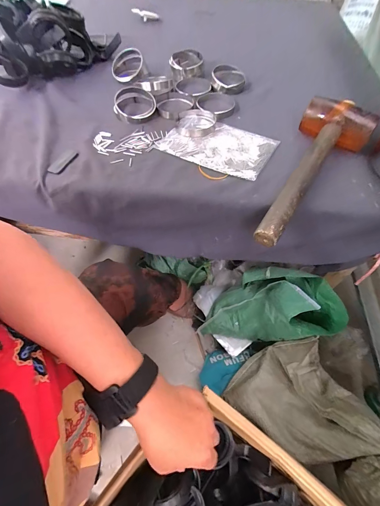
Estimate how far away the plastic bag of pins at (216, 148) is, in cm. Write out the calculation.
Edge pixels: (169, 132), (267, 162)
True size ≈ 16.8 cm
Size in the image = sqrt((267 - 169)^2 + (162 - 132)^2) = 102 px
Focal length ≈ 250 px
Distance from the camera = focal length * true size / size in the image = 250 * 16.8 / 102 = 41.2 cm
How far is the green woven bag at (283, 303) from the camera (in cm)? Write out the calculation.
Edge pixels: (201, 325), (347, 324)
True size ≈ 31.3 cm
Size in the image = sqrt((347 - 201)^2 + (325 - 324)^2) = 146 px
Distance from the camera = focal length * true size / size in the image = 250 * 31.3 / 146 = 53.6 cm
